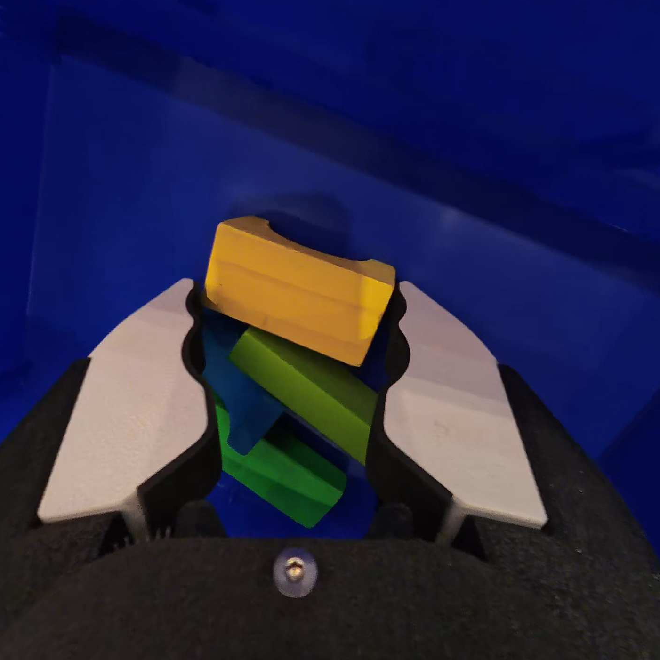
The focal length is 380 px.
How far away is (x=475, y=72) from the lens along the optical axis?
64mm

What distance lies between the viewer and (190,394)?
0.079 m

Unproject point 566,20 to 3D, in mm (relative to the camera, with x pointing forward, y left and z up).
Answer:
(44, -27, 36)

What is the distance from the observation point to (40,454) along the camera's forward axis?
6.5 cm

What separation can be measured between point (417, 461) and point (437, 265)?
3.57 inches

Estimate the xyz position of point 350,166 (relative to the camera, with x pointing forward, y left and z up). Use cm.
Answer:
(13.5, -0.7, 6.0)

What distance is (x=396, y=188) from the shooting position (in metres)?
0.136

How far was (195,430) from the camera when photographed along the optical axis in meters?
0.072

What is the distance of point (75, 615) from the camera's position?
0.147 ft

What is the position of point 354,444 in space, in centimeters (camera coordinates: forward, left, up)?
(14.0, -0.8, -4.0)

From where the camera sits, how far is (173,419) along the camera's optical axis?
0.241ft

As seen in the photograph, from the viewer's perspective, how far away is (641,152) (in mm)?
70

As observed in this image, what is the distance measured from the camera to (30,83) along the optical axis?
0.132 meters

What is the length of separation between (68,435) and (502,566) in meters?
0.075
